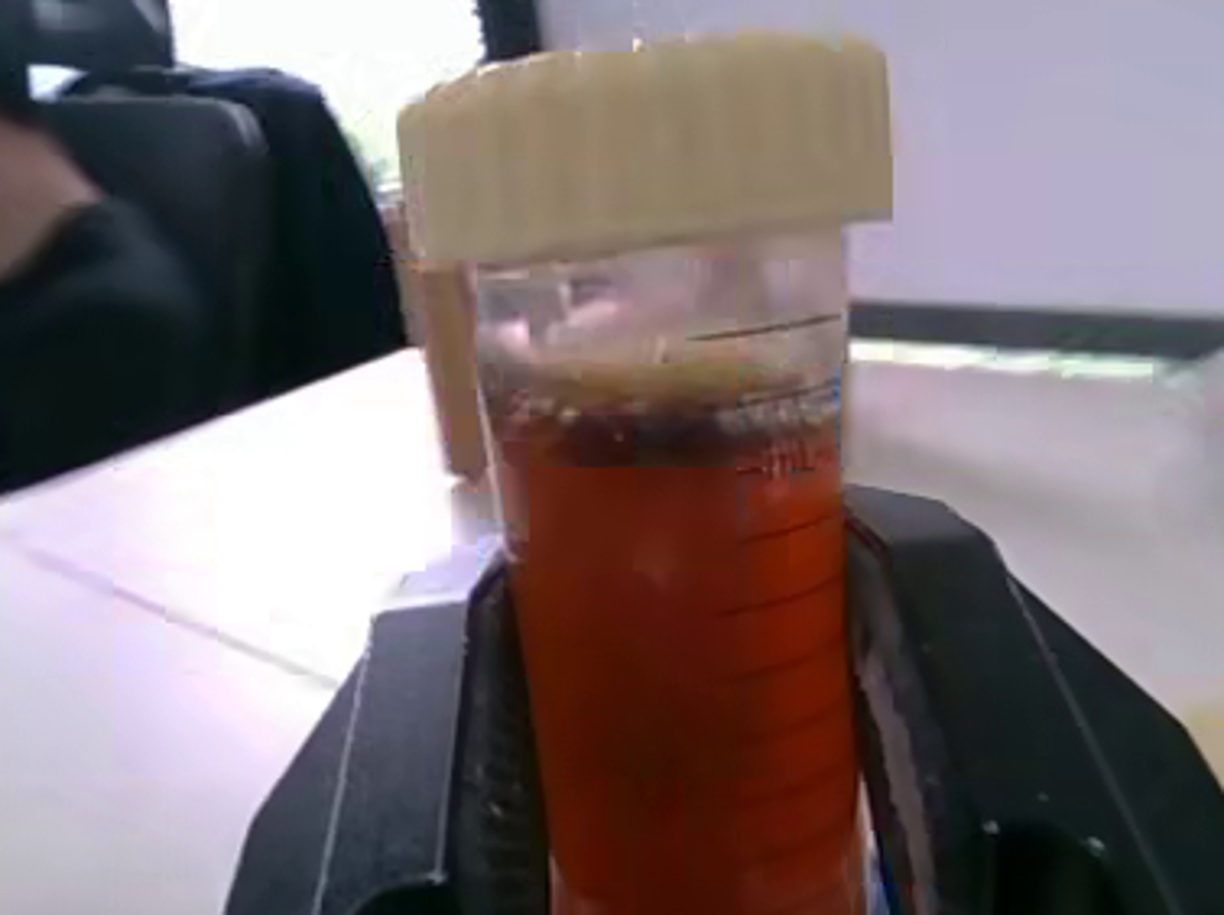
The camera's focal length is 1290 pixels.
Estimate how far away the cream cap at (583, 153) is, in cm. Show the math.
True size ≈ 3.0 cm
Edges: (403, 175), (886, 117)
Size in pixels = sqrt((886 - 403)^2 + (175 - 117)^2) = 486 px
Depth = focal length * true size / size in pixels = 1290 * 3.0 / 486 = 8.0 cm
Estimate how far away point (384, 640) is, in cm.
8.3
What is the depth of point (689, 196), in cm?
7.2
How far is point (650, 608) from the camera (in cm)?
8.3
